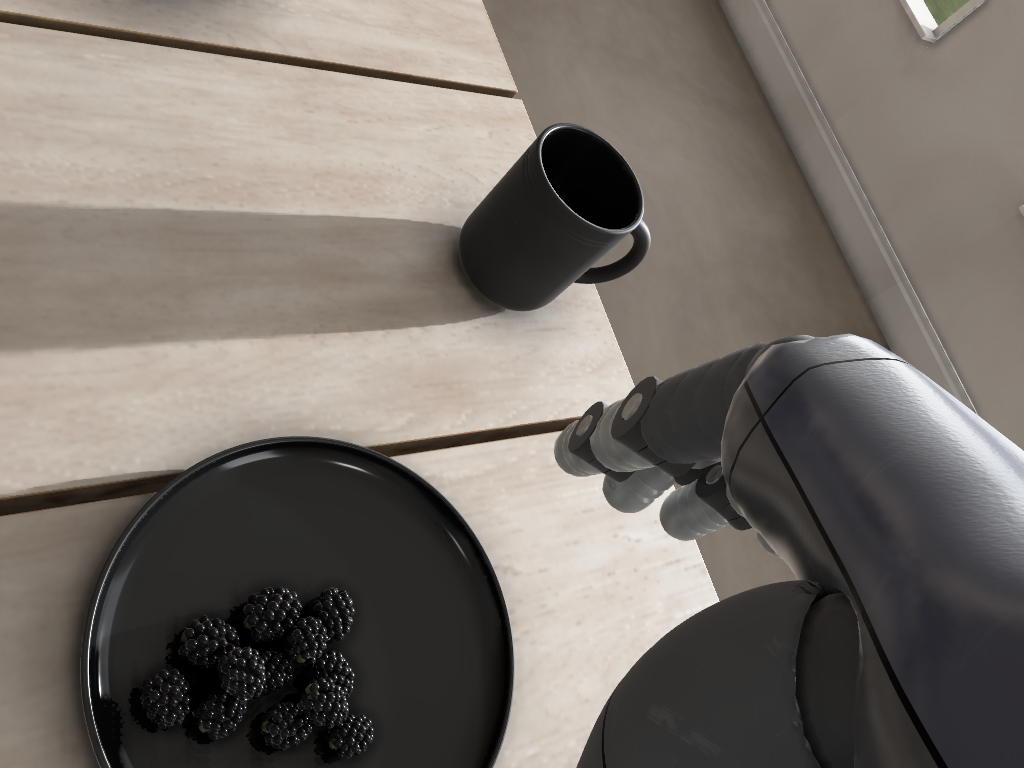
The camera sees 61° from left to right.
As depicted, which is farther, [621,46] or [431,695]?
[621,46]

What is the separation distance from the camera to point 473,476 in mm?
526

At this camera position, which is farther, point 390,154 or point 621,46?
point 621,46

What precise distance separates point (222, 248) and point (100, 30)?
0.521ft

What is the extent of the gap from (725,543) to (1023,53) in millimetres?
1383

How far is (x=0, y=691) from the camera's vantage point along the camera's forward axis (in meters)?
0.355

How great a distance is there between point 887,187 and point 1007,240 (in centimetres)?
34.6

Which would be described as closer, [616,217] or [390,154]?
[616,217]

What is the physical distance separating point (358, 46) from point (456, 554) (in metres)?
0.381

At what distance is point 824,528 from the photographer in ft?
0.332

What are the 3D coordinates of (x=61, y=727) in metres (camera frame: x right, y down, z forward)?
(-0.187, 0.142, 0.361)

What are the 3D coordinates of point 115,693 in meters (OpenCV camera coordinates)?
(-0.169, 0.132, 0.370)

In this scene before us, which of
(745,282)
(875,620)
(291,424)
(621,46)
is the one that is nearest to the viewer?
(875,620)

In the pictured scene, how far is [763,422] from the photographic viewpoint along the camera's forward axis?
0.405 ft

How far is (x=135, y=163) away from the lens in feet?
1.618

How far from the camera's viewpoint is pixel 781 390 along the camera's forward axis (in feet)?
0.409

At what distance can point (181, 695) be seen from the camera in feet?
1.206

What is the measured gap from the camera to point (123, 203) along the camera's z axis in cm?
47.8

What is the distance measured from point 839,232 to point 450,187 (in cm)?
206.0

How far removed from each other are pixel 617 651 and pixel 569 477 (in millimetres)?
112

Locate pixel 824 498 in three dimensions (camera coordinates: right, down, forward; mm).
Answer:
(37, 14, 104)

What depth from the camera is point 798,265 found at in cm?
226.6

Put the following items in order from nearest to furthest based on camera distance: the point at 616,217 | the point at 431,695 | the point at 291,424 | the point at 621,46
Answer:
1. the point at 431,695
2. the point at 291,424
3. the point at 616,217
4. the point at 621,46
